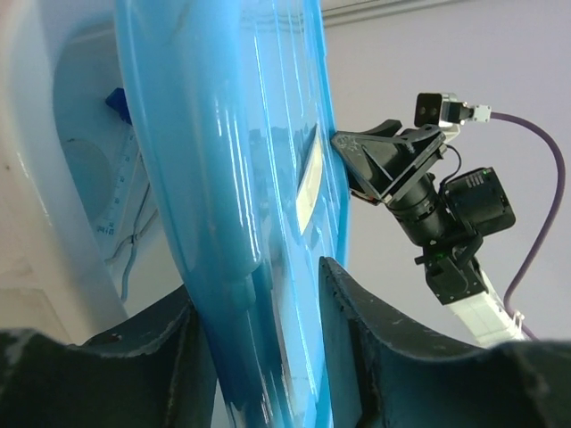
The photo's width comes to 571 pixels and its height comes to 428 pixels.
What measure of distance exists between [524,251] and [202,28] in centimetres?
94.1

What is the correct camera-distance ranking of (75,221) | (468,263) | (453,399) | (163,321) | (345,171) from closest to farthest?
(453,399), (163,321), (75,221), (345,171), (468,263)

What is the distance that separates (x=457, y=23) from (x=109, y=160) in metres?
0.774

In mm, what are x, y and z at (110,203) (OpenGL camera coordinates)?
(-160, 9, -344)

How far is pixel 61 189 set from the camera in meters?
0.111

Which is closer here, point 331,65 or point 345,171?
point 345,171

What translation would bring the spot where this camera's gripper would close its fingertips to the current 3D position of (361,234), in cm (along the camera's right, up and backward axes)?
(19.1, -3.0, -80.6)

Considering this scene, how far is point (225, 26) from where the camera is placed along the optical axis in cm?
8.5

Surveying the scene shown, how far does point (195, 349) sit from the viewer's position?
8.6cm

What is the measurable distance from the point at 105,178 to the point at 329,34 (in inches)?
28.01

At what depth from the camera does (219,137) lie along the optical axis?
8.8 cm

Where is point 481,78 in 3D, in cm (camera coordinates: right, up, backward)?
(40.8, 28.2, -81.3)

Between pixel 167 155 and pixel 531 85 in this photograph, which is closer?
pixel 167 155

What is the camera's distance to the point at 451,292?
0.468 meters

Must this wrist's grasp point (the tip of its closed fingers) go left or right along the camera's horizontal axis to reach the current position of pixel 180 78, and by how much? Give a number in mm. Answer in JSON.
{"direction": "left", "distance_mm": 18}

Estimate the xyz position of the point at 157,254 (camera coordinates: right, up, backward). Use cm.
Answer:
(-13.8, -4.4, -40.8)

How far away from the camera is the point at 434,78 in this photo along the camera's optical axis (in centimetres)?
83.8

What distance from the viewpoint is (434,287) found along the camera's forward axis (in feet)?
1.545

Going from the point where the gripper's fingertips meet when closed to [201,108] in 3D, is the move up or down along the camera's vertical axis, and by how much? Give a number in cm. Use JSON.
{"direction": "up", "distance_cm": 4.3}

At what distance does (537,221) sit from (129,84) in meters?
0.938

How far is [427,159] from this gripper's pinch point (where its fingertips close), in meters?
0.301

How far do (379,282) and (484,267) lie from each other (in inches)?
9.27

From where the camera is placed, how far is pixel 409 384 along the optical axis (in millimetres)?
53

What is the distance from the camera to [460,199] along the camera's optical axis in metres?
0.412

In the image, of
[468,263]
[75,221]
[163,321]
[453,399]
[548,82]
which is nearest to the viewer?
[453,399]

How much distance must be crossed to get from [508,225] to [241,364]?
0.398 metres

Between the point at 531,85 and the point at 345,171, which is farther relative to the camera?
the point at 531,85
